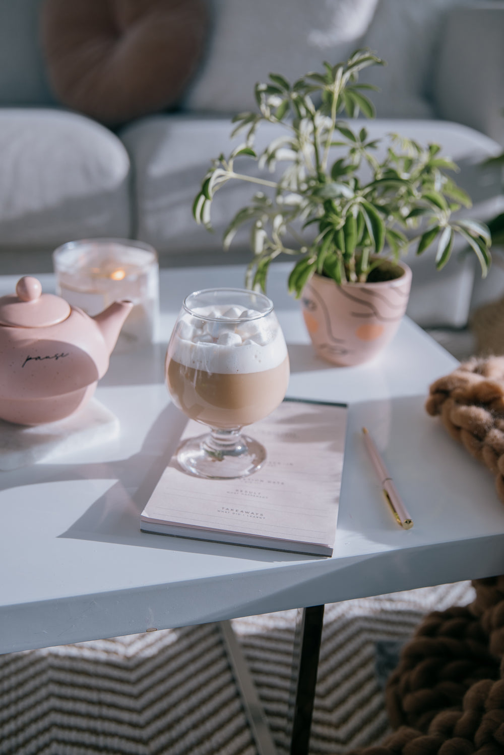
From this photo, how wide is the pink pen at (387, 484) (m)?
I'd estimate 0.010m.
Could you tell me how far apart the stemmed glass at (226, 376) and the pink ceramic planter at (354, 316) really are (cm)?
Close to 26.3cm.
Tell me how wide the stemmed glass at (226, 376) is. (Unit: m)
Roughly 0.095m.
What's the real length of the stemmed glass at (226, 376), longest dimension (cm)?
Maybe 14.6cm.
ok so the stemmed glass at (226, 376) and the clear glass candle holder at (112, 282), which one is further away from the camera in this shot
The clear glass candle holder sits farther back.
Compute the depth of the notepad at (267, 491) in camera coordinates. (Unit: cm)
Looks like 78.8cm.
